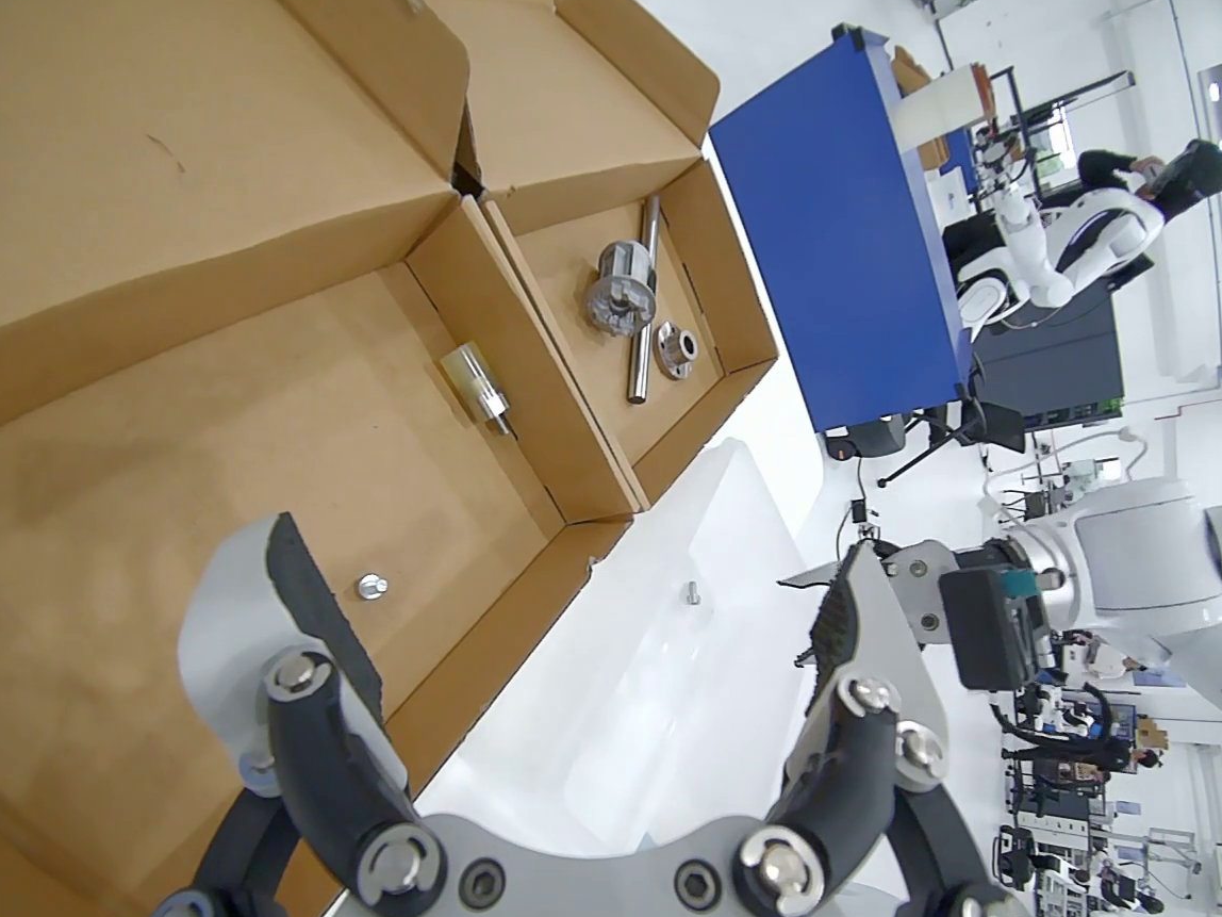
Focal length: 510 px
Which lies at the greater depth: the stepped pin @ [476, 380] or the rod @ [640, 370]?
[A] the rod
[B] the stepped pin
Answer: A
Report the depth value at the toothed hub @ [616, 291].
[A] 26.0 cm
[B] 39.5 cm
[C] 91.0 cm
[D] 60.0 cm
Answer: B
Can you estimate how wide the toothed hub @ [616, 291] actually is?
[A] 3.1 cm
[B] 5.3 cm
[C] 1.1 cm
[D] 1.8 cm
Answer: B
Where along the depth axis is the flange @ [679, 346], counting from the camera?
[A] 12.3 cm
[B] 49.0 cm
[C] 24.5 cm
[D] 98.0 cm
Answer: B
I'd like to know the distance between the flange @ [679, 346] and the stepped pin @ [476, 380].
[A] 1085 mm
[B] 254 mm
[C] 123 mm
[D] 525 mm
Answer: B
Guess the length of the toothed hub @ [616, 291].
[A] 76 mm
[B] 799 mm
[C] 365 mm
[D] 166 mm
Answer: A
